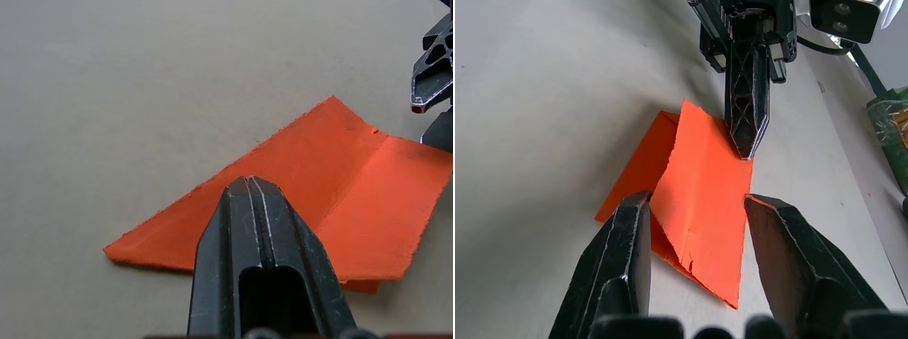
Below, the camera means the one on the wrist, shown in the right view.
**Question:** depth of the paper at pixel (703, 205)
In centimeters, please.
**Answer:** 13.8 cm

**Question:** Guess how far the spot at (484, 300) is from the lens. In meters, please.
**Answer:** 0.079 m

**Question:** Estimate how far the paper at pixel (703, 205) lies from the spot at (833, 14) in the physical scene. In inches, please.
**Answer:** 5.4 in

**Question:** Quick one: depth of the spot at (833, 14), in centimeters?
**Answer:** 16.1 cm

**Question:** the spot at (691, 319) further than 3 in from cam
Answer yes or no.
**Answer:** yes

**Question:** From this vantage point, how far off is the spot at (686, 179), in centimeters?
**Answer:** 13.3 cm

